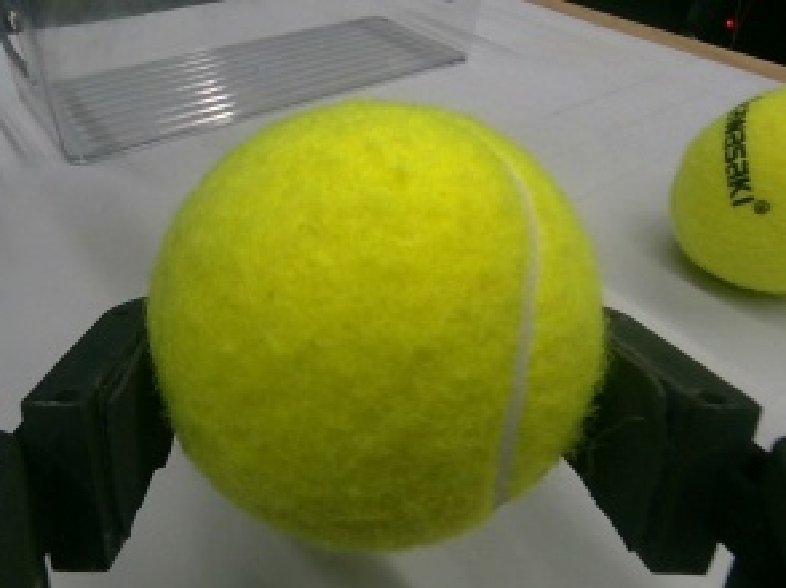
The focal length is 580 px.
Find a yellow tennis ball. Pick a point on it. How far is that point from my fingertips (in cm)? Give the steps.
Where the fingertips would meet: at (357, 354), depth: about 11.2 cm
Yellow tennis ball: at (773, 191), depth: about 16.6 cm
Forward = object depth - fingertip depth = 16.6 - 11.2 = 5.4 cm
Right of the fingertips: about 12.4 cm
Down from the fingertips: about -4.4 cm
Total distance = sqrt(forward^2 + right^2 + down^2) = sqrt(5.4^2 + 12.4^2 + (-4.4)^2) = 14.2 cm
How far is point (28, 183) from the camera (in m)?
0.24
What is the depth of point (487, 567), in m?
0.13
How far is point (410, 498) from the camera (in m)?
0.06
